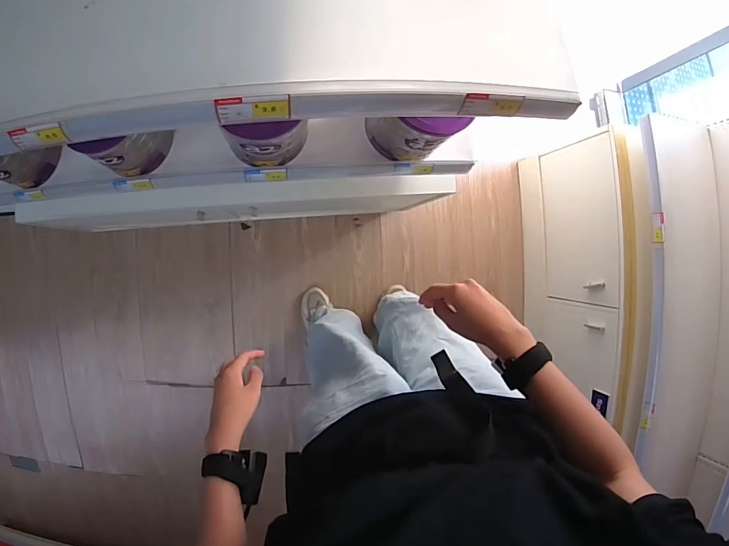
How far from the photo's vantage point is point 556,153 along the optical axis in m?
1.186

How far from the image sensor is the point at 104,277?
1189 mm

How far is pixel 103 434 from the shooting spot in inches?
46.81

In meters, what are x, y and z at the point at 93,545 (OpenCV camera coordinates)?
(-1.072, 1.179, 1.251)

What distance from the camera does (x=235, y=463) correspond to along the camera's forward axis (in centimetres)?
43.3

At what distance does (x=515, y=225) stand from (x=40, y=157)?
1416 mm

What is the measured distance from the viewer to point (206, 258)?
4.077 ft

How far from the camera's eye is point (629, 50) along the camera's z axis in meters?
1.522

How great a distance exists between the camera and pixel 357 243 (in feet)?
4.400

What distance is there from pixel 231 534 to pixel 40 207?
71.2 cm

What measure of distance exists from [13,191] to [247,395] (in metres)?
0.562

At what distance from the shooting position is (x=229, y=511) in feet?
1.261

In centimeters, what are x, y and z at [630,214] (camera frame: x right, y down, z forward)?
(67.6, -13.0, 93.2)

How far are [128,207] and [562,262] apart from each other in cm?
114.7

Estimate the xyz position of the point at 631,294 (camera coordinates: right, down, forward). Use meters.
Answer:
(0.679, 0.069, 0.944)

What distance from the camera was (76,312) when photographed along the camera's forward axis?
3.884 ft

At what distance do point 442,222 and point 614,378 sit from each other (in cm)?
74.1
